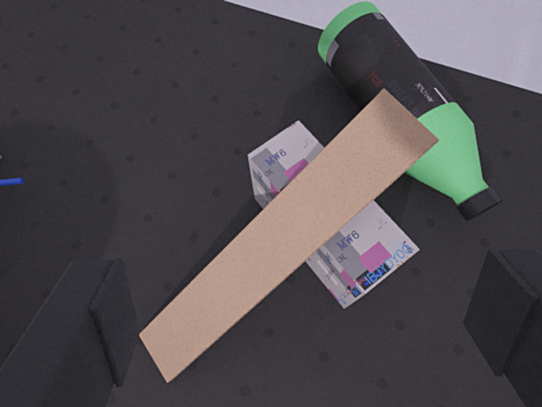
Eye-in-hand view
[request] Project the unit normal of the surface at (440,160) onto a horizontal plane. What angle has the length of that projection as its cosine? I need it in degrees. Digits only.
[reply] 43
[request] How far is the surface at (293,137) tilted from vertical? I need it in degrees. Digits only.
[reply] 90
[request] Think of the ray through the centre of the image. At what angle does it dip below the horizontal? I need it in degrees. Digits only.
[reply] 68
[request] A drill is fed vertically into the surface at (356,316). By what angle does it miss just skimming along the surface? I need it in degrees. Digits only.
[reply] 90
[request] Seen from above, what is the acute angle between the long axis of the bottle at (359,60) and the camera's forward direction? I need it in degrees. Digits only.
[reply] 24
